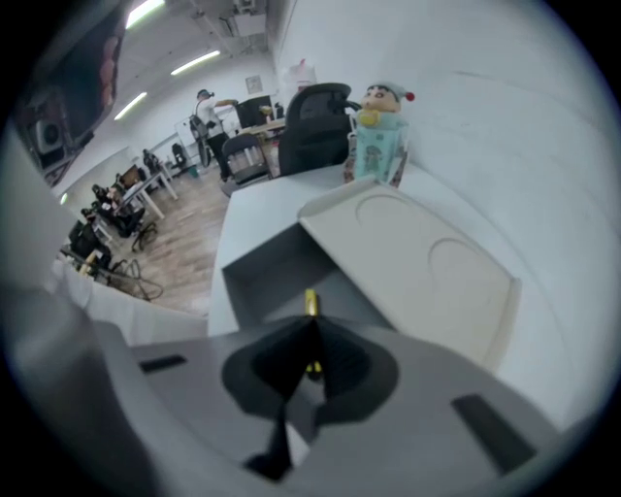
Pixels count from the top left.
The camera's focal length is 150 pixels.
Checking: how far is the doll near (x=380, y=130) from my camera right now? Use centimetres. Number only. 17.8
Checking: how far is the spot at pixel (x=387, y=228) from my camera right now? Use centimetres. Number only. 14.3
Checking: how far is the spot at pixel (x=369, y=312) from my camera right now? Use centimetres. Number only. 15.9
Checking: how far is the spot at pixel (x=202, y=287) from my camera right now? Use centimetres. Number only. 104.2
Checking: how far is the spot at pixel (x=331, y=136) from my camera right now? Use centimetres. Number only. 36.7
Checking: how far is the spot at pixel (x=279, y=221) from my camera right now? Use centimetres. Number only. 28.1
